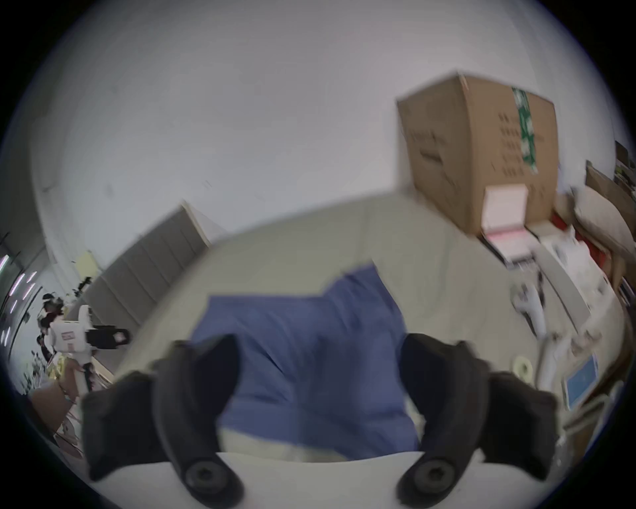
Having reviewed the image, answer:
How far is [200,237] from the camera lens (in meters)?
1.231

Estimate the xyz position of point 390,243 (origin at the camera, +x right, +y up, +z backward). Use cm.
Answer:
(24.4, 3.9, -60.5)

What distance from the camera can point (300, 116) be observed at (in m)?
0.834

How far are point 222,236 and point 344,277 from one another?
114.8cm

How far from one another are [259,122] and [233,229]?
0.755 metres

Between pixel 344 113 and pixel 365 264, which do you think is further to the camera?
pixel 344 113

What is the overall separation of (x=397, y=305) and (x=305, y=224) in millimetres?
668

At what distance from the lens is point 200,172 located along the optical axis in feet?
3.386

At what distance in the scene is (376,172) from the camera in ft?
3.228

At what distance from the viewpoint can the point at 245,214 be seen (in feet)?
3.939

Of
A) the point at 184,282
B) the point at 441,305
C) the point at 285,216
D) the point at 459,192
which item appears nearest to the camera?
the point at 441,305

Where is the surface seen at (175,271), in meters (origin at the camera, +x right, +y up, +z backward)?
(-0.894, -0.103, -0.957)

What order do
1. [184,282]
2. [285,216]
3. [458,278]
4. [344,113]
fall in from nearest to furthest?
[458,278], [344,113], [184,282], [285,216]

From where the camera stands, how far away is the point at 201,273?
903 mm

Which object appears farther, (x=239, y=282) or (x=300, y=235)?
(x=300, y=235)

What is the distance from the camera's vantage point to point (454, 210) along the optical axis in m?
0.575

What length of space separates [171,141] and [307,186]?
1052 mm

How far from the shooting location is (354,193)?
1.066 m

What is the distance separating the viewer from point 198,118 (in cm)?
81.4

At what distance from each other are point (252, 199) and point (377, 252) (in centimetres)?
89.5

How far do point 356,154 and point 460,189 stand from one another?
616 mm

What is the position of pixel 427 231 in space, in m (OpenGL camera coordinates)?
(0.389, 0.084, -0.592)

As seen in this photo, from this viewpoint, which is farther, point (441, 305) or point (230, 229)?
point (230, 229)
